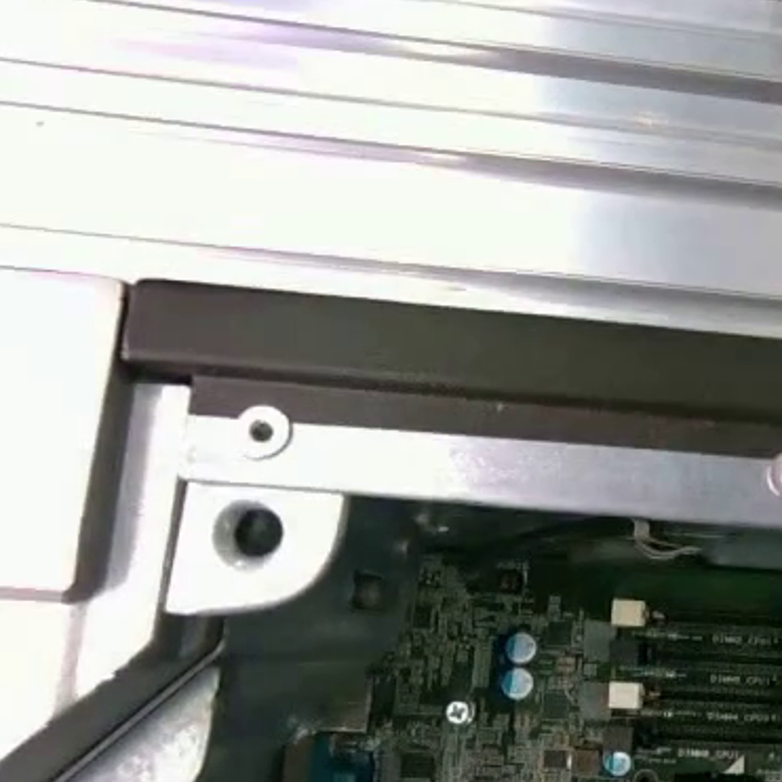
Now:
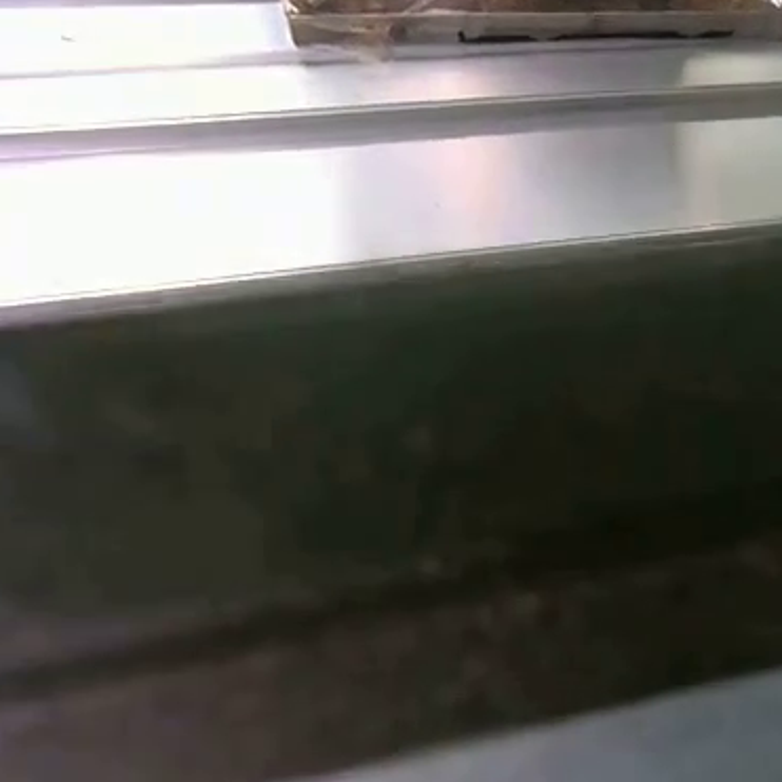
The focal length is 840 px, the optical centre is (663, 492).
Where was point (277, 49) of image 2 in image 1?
[780, 138]
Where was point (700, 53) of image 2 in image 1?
out of view
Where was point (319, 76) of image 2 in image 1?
out of view
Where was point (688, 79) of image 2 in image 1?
out of view
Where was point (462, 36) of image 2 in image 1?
out of view
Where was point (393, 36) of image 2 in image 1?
out of view
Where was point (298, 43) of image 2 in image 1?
out of view
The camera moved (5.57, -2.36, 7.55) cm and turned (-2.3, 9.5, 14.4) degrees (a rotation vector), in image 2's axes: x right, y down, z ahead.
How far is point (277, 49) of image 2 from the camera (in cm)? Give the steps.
Same point in image 1: (780, 138)
Lens distortion: small
With the camera's turn undone = (780, 138) rotated by (2.3, -9.5, -14.4) degrees = (545, 97)
Shift in x = 545 − 277 = 268 px
Pixels from centre = 545 − 663 = -118 px
Depth = (focal length × move right − pixels from centre × move ahead) / shift = (840 × 5.57 − (-118) × 7.55) / 268 = (4678.8 − (-890.9)) / 268 = 5569.7 / 268 = 20.8 cm
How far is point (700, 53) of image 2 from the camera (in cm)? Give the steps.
Same point in image 1: out of view, so can't triangulate
Depth ≈ 22.5 cm
